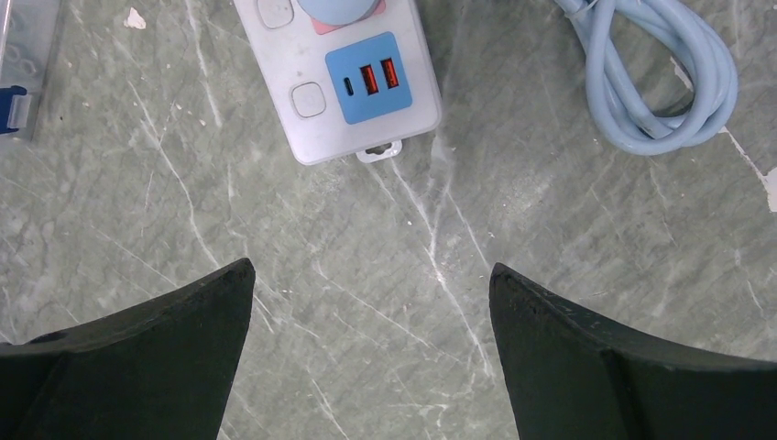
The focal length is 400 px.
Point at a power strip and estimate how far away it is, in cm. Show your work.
Pixel: (341, 50)
Edges: (270, 89), (427, 47)
Apparent span = √((427 − 270)² + (89 − 47)²) = 163 px
Real span ≈ 7.7 cm
Distance = focal length × real span ÷ apparent span = 400 × 7.7 ÷ 163 = 18.9 cm
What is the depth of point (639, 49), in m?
0.19
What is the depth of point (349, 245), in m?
0.26
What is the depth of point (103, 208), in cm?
26.6
